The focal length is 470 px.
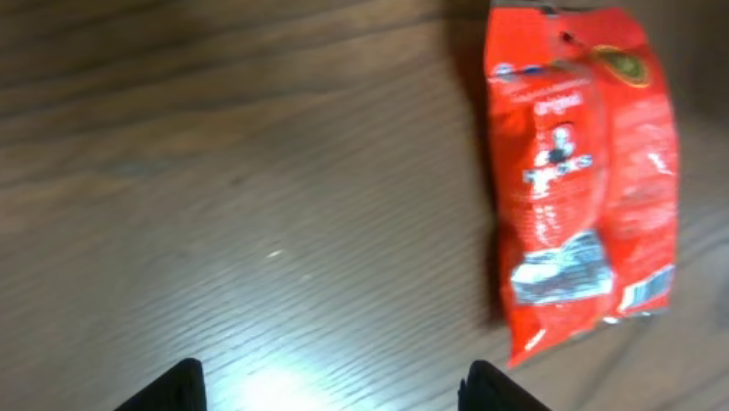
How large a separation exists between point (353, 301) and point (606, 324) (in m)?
0.150

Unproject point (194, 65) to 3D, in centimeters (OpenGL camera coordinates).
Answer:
(-7.0, 5.8, -18.9)

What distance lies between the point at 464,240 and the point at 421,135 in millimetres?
56

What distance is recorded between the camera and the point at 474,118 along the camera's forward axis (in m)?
0.233

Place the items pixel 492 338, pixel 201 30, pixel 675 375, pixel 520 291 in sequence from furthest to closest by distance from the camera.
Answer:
pixel 675 375 → pixel 492 338 → pixel 520 291 → pixel 201 30

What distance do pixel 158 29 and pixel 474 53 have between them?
143 millimetres

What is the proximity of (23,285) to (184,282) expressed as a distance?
6.1 cm

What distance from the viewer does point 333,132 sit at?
21.0 cm

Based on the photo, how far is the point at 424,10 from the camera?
221mm

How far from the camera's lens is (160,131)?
0.186 metres

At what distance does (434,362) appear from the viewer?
0.765ft

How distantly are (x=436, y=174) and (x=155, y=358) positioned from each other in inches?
5.96

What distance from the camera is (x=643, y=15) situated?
0.863ft

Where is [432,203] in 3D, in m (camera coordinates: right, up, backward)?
(0.032, 0.001, -0.228)

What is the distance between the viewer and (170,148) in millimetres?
188

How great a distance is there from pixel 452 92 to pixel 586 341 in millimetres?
155

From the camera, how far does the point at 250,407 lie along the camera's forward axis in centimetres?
20.4

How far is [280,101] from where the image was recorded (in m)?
0.202

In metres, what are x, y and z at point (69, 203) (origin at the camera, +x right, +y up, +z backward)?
(-0.117, 0.001, -0.176)

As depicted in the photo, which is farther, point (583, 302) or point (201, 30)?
point (583, 302)

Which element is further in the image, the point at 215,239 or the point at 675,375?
the point at 675,375

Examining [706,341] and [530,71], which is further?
[706,341]

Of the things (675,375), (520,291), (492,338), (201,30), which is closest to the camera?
(201,30)
